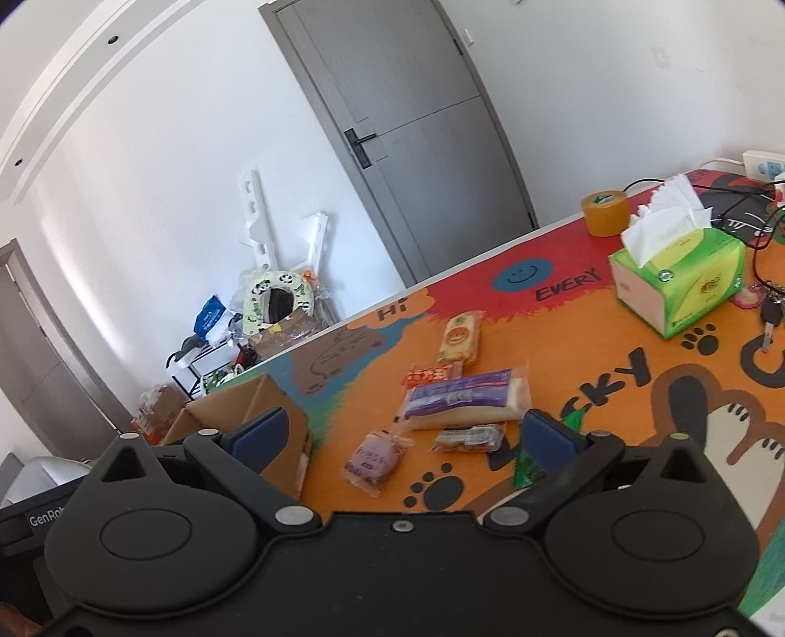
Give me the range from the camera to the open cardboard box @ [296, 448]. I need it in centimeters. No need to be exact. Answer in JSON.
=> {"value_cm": 34}
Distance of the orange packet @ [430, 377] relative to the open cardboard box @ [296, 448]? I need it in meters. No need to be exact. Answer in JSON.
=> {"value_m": 0.15}
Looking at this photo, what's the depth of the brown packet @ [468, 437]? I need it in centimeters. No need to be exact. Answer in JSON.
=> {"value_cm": 29}
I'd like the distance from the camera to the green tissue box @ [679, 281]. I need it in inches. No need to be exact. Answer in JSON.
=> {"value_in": 10}
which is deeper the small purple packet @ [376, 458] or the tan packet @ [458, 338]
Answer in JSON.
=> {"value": "tan packet"}
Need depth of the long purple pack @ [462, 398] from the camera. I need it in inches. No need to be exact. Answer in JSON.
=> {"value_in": 12}
